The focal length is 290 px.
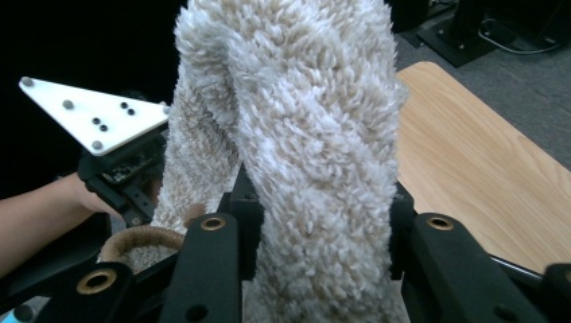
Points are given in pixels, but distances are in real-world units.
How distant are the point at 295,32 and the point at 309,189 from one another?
3.8 centimetres

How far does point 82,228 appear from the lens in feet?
1.288

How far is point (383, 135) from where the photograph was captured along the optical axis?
0.075 metres

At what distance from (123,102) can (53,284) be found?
0.312 m

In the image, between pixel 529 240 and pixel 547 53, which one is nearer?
pixel 529 240

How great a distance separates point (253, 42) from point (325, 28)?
0.018 meters

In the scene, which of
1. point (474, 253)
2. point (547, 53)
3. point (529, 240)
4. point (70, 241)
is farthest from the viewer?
point (547, 53)

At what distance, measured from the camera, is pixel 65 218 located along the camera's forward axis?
1.065 feet

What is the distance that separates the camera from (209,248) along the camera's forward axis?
0.208 feet

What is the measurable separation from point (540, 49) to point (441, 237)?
1.649 meters

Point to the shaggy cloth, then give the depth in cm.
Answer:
(303, 155), 7.3 cm

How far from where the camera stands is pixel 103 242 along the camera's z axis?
1.246ft

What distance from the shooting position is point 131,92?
0.233m

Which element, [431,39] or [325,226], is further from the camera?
[431,39]

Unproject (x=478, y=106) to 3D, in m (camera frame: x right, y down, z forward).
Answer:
(0.304, -0.085, 0.455)

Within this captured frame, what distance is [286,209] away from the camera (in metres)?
0.073

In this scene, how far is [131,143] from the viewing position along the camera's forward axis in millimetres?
216

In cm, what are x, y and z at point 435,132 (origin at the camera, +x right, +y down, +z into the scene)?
(23.3, -4.5, 45.0)
